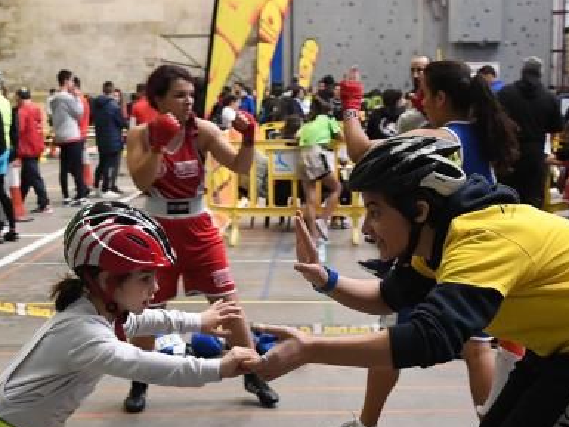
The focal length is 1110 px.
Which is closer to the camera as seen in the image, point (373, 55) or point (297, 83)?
point (297, 83)

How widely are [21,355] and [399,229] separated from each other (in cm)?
123

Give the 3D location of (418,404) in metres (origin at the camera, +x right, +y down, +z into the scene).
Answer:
(0.81, 1.15, 6.63)

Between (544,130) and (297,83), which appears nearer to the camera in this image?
(544,130)

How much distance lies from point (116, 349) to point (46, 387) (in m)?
0.27

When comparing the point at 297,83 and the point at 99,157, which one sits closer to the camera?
the point at 99,157

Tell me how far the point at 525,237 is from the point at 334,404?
399 centimetres

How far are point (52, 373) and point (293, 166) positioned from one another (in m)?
12.0

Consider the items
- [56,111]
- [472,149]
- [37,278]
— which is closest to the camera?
[472,149]

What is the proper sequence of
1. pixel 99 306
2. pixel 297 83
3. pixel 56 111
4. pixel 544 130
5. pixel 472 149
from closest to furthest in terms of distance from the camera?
pixel 99 306
pixel 472 149
pixel 544 130
pixel 56 111
pixel 297 83

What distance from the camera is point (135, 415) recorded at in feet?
21.4

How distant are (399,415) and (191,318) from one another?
3.23m

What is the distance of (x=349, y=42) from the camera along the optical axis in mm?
34047

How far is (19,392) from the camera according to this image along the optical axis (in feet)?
10.6

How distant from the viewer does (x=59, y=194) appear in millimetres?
21279

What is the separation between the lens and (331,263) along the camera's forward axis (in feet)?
39.3

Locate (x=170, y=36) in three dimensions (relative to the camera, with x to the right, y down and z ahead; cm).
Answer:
(-380, -592, 3804)

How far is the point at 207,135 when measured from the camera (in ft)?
21.1

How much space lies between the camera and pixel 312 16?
112 ft

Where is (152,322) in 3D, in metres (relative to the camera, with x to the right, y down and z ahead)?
(-0.41, 0.34, 3.46)

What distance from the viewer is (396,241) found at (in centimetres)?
304

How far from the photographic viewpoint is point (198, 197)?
6500 mm

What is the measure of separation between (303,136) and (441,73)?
8882mm
